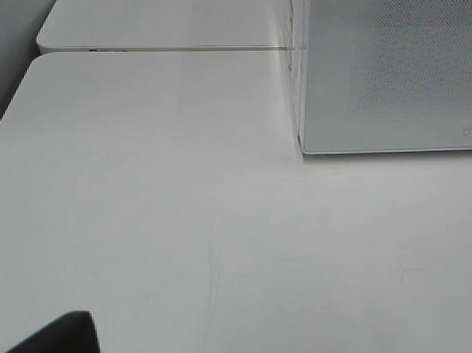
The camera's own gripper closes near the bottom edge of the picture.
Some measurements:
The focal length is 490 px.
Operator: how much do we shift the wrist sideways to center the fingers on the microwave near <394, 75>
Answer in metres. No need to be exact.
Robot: right 0.10
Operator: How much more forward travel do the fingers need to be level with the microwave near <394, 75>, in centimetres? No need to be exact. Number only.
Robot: 39
